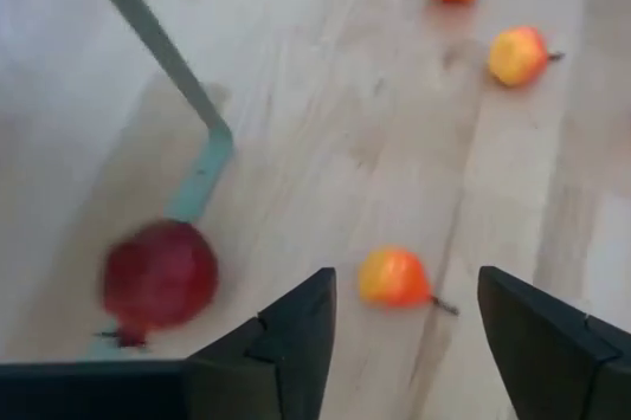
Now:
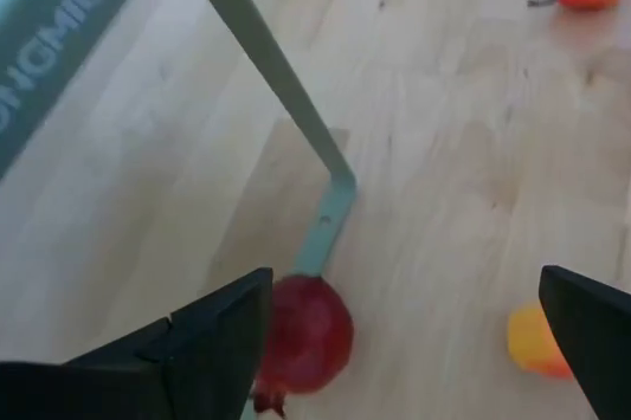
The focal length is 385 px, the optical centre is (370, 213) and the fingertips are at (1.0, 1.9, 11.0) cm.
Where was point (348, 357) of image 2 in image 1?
[213, 297]
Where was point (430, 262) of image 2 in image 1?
[299, 213]
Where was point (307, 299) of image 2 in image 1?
[172, 241]
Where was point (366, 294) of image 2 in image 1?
[238, 241]
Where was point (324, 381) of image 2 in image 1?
[188, 316]
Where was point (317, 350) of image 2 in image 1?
[180, 289]
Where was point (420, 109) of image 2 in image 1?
[300, 75]
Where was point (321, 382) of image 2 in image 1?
[184, 317]
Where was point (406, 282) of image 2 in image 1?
[276, 230]
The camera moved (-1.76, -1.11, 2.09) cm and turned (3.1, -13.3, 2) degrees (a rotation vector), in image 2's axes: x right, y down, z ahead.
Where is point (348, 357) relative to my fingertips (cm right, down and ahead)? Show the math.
Match in image 1: (213, 297)
Lens distortion: small
Corrected for the turn = (213, 297) rotated by (-3.1, 13.3, -2) degrees = (312, 317)
Parallax in y = 317 − 357 = -40 px
Pixels from centre = 317 − 213 = 104 px
Depth = (focal length × move down − pixels from centre × move ahead) ÷ parallax = (385 × (-1.11) − 104 × 2.09) ÷ (-40) = (-427.35 − 217.36) ÷ (-40) = -644.71 ÷ (-40) = 16.1 cm
Right of the camera = (x − centre x) × depth ÷ focal length = (348 − 370) × 16.1 ÷ 385 = -0.9 cm
Down from the camera = (y − centre y) × depth ÷ focal length = (357 − 213) × 16.1 ÷ 385 = 6.0 cm
From the fingertips = (right, down, depth) − fingertips = (-0.9, 6.0, 16.1) − (1.0, 1.9, 11.0) = (-1.9, 4.1, 5.1) cm
Between the fingers? no
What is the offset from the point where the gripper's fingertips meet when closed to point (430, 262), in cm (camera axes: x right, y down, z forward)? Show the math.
Match in image 1: (299, 213)
Lens distortion: small
Corrected for the turn = (299, 213) rotated by (-3.1, 13.3, -2) degrees = (390, 235)
Parallax in x = 390 − 430 = -40 px
Pixels from centre = 390 − 370 = 20 px
Depth = (focal length × move right − pixels from centre × move ahead) ÷ parallax = (385 × (-1.76) − 20 × 2.09) ÷ (-40) = (-677.6 − 41.8) ÷ (-40) = -719.4 ÷ (-40) = 18.0 cm
Right of the camera = (x − centre x) × depth ÷ focal length = (430 − 370) × 18.0 ÷ 385 = 2.8 cm
Down from the camera = (y − centre y) × depth ÷ focal length = (262 − 213) × 18.0 ÷ 385 = 2.3 cm
From the fingertips = (right, down, depth) − fingertips = (2.8, 2.3, 18.0) − (1.0, 1.9, 11.0) = (1.8, 0.4, 7.0) cm
Between the fingers? no
